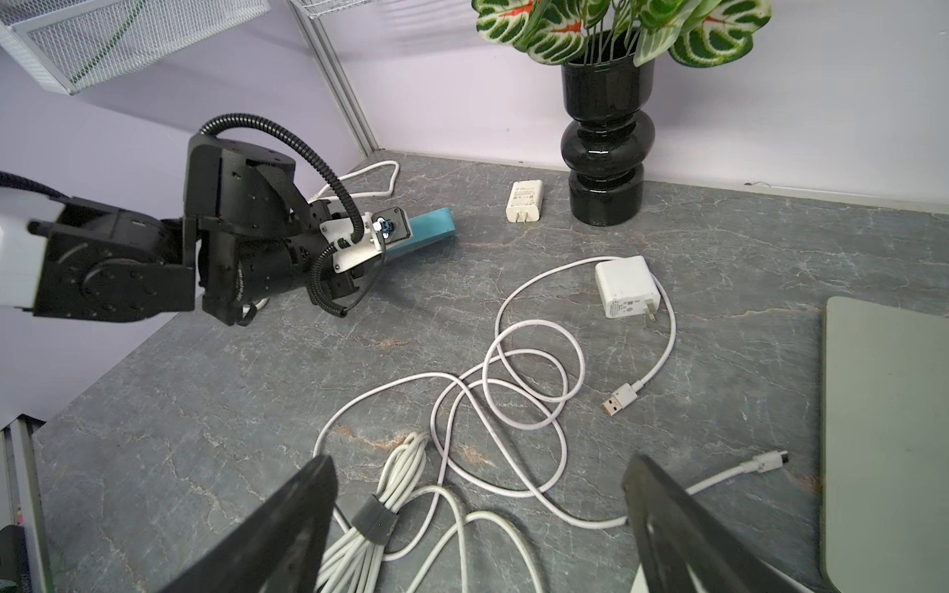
Operator: In which direction and by how much should the end effector translate sideways to align with the small white adapter near (525, 198)? [millimeters]
Robot: 67 mm right
Operator: From the fingertips, how far forward (along the gripper axis) is the small white adapter near (525, 198)? [millimeters]
Robot: 406 mm
